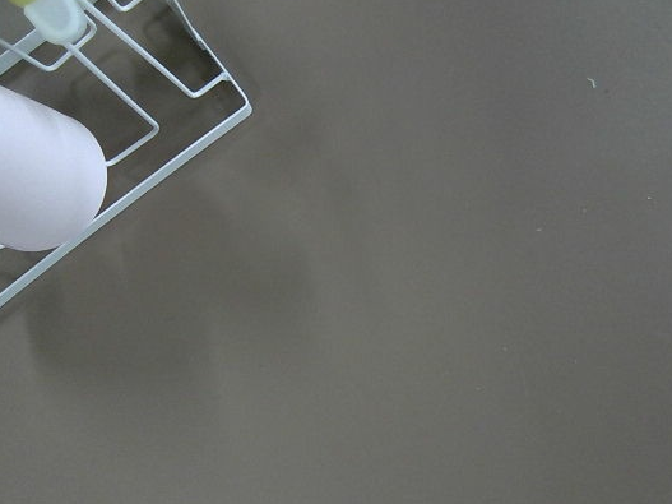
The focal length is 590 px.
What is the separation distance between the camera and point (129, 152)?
40.2cm

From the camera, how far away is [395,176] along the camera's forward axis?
39.4cm

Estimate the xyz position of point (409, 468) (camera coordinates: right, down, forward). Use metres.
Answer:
(0.047, 0.138, 0.372)

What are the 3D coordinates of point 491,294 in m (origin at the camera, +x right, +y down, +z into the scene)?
(0.101, 0.027, 0.382)

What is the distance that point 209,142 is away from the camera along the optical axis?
40.1 cm

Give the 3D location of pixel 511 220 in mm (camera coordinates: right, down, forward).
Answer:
(115, -21, 387)

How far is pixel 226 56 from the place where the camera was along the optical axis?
0.408 metres

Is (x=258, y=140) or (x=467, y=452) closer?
(x=467, y=452)

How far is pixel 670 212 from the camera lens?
1.257 ft

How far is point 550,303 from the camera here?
380 millimetres

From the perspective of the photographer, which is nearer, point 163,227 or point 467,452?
point 467,452

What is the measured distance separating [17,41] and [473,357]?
375 millimetres

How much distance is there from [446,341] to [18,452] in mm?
288

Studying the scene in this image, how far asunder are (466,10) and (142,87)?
224 millimetres

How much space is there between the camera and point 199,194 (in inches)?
15.69

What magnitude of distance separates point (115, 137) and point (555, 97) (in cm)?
29.4

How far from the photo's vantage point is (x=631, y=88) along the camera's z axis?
393 mm

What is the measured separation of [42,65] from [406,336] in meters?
0.303

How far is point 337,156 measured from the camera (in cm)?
39.7

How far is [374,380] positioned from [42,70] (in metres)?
0.307
